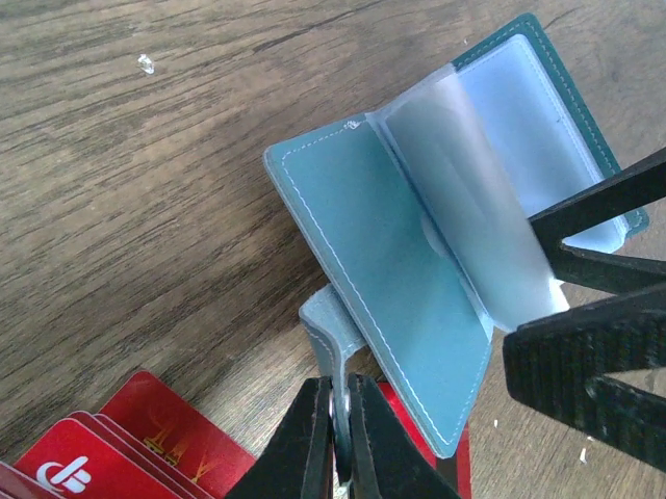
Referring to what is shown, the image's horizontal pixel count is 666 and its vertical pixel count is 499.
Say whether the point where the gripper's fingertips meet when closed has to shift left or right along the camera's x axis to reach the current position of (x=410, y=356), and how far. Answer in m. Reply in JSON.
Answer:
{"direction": "right", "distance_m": 0.021}

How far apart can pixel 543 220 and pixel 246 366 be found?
105mm

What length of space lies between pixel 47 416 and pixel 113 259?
0.138ft

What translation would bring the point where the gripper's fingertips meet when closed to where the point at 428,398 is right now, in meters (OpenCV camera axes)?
(0.027, 0.009, 0.026)

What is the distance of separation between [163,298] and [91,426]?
0.121ft

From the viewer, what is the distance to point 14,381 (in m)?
0.098

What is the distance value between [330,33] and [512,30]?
7.2cm

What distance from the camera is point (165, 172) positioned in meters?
0.125

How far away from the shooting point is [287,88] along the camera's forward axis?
15.3cm

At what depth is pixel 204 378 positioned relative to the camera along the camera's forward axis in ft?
0.391

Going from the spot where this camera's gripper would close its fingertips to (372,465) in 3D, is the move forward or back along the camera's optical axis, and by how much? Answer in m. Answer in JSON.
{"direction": "back", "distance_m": 0.039}

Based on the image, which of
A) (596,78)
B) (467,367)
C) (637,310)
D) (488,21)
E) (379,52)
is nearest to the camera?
(637,310)

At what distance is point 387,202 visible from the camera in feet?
0.448

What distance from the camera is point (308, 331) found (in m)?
0.112

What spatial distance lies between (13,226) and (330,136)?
8.9 cm

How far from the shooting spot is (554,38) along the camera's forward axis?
0.260 metres

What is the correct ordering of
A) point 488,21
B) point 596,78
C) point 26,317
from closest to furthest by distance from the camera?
point 26,317 → point 488,21 → point 596,78

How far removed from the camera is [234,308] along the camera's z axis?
0.127m

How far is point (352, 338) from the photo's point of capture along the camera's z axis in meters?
0.115

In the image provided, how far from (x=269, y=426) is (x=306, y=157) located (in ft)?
0.269

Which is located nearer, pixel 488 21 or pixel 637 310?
pixel 637 310

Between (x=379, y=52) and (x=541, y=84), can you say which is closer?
(x=541, y=84)

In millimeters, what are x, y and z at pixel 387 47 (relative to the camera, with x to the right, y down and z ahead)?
(23, -93, 184)

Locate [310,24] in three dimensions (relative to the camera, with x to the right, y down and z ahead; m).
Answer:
(-0.011, -0.093, 0.164)

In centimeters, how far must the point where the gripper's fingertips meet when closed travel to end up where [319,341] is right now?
1.9

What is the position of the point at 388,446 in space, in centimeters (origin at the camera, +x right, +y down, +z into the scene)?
(0.8, 2.9, 6.1)
